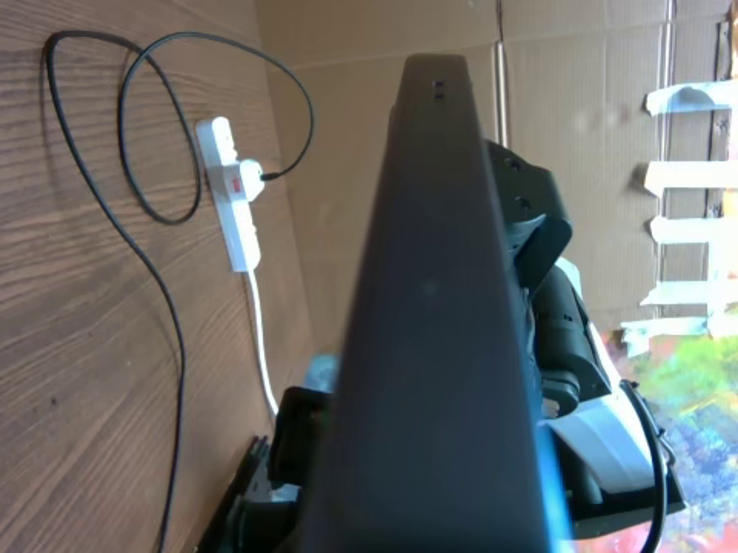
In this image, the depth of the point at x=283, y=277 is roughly 934 millimeters.
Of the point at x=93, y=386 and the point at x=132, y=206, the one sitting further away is the point at x=132, y=206.
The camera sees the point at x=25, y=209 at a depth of 355 millimeters.
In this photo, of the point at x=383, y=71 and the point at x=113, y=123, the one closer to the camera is the point at x=113, y=123.
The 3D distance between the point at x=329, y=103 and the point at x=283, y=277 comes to 344 millimeters.
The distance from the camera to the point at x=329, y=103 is 963 millimeters.
